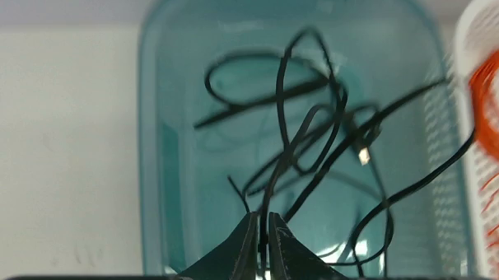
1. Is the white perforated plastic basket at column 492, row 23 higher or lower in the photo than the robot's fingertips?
higher
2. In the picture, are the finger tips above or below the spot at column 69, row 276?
above
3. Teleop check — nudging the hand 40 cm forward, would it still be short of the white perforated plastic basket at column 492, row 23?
nope
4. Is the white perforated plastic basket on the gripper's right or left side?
right
